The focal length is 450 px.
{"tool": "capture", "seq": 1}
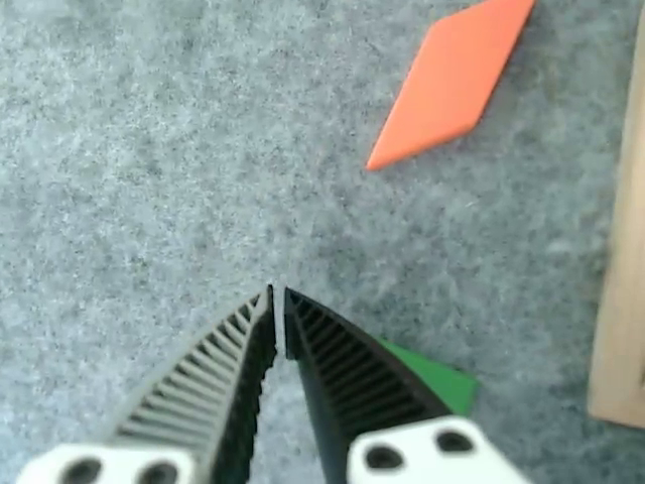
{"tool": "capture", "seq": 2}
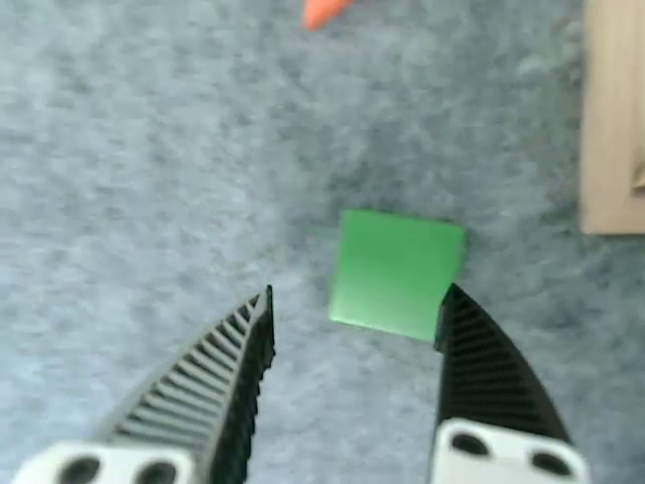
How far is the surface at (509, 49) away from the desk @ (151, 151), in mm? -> 109 mm
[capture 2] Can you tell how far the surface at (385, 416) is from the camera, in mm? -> 154 mm
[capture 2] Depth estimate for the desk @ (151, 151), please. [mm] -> 145 mm
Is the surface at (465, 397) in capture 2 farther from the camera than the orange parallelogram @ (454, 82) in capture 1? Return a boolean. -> false
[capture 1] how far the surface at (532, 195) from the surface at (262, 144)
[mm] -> 86 mm
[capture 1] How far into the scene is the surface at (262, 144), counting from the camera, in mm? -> 152 mm
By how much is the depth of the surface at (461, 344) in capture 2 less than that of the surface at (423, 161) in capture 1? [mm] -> 38 mm
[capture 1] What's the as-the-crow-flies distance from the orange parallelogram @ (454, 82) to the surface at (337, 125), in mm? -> 37 mm
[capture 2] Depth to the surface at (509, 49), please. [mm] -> 122 mm
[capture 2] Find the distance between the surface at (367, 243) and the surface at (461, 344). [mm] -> 43 mm
